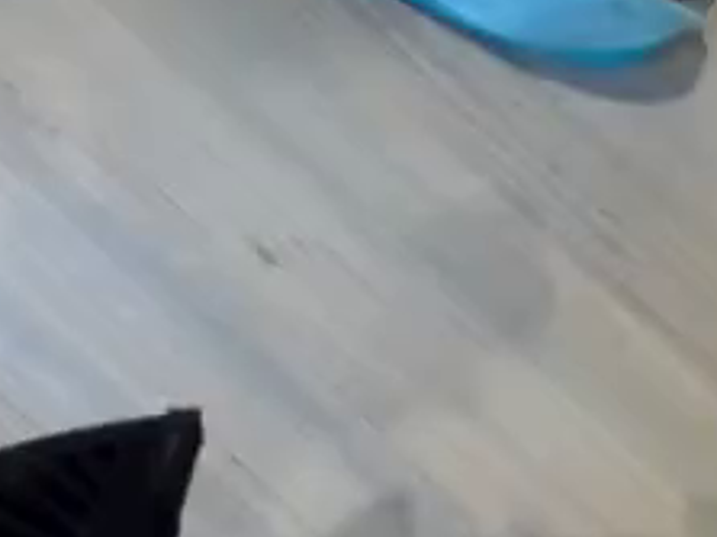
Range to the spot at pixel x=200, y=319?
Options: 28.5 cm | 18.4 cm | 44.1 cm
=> 44.1 cm
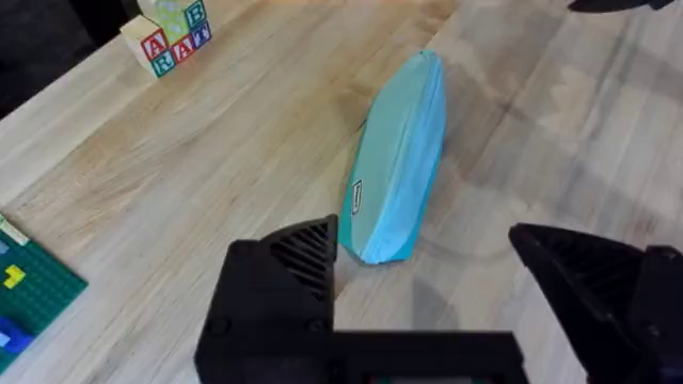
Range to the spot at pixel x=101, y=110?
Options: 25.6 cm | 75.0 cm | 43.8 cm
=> 43.8 cm
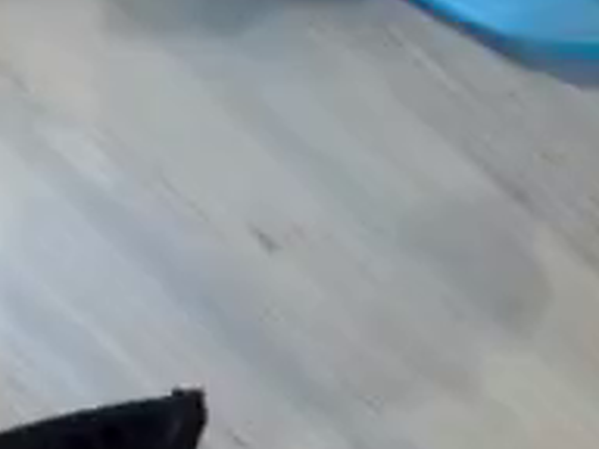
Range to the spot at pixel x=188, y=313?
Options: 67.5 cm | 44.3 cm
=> 44.3 cm
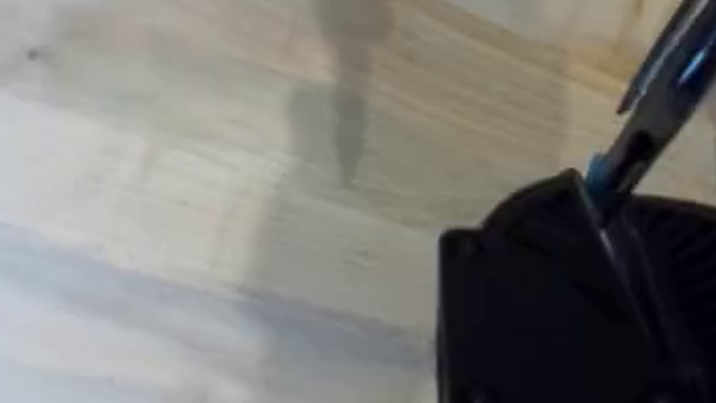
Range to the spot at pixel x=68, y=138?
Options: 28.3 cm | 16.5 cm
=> 28.3 cm
